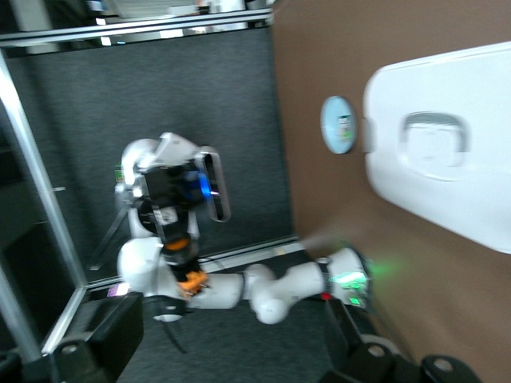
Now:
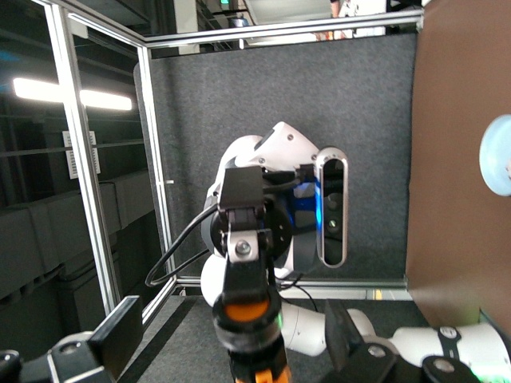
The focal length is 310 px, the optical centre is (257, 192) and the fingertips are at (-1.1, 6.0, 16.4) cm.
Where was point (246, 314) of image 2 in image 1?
[177, 246]
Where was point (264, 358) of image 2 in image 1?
[189, 266]
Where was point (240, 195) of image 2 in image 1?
[158, 188]
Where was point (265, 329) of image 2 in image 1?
[189, 250]
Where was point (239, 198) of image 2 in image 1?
[158, 190]
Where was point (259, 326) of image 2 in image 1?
[185, 249]
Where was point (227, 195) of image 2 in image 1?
[151, 189]
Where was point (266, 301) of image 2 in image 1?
[187, 238]
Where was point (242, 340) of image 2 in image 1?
[177, 257]
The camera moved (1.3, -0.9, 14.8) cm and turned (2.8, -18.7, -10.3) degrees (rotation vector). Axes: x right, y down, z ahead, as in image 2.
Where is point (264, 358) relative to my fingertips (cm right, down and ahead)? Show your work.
Match in image 1: (189, 266)
Lens distortion: small
Without the rotation = (189, 266) rotated by (-2.8, 18.7, 10.3) degrees = (277, 276)
Parallax in y = 276 - 358 = -82 px
Pixels from centre = 276 - 192 = 84 px
Depth = (focal length * move down - pixels from centre * move ahead) / parallax = (310 * (-0.9) - 84 * 14.8) / (-82) = (-279 - 1243.2) / (-82) = -1522.2 / (-82) = 18.6 cm
Right of the camera = (x - centre x) * depth / focal length = (264 - 257) * 18.6 / 310 = 0.4 cm
Down from the camera = (y - centre y) * depth / focal length = (358 - 192) * 18.6 / 310 = 10.0 cm
Offset = (right, down, depth) - fingertips = (0.4, 10.0, 18.6) - (-1.1, 6.0, 16.4) = (1.5, 4.0, 2.2) cm
Would the fingertips close on that exact spot? no
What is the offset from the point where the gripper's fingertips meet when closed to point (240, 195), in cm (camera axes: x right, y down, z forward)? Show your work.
Match in image 1: (158, 188)
Lens distortion: too large to triangulate
Estimated depth: about 21.6 cm
Right of the camera = (x - centre x) * depth / focal length = (240 - 257) * 21.6 / 310 = -1.2 cm
Down from the camera = (y - centre y) * depth / focal length = (195 - 192) * 21.6 / 310 = 0.2 cm
Offset = (right, down, depth) - fingertips = (-1.2, 0.2, 21.6) - (-1.1, 6.0, 16.4) = (-0.1, -5.8, 5.2) cm
Would the fingertips close on that exact spot? no
